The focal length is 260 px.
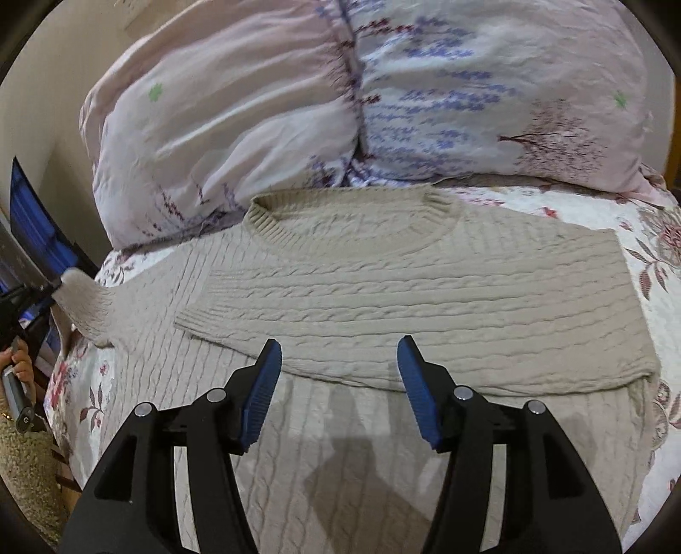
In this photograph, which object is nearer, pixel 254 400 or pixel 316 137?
pixel 254 400

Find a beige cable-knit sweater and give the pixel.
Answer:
[383, 306]

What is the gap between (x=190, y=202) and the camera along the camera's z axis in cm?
28.5

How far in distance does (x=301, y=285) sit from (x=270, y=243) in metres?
0.074

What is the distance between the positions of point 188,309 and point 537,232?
13.24 inches

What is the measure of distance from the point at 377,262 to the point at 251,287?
115 millimetres

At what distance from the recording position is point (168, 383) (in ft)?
0.597

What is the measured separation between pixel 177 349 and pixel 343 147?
0.265m

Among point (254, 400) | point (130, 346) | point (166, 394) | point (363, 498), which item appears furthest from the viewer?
point (130, 346)

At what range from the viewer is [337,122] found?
0.798 feet

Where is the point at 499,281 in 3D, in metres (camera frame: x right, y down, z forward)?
(0.115, 0.004, 0.165)

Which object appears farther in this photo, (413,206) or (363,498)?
(413,206)

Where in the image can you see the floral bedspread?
(651,238)

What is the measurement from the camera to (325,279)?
0.212m

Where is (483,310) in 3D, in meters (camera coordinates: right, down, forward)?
(0.096, 0.022, 0.156)

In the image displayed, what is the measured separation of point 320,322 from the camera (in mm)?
187

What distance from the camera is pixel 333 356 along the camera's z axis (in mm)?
167

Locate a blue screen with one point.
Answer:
(34, 229)

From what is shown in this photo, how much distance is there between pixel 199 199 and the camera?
11.07 inches

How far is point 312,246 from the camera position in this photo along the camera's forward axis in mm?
244
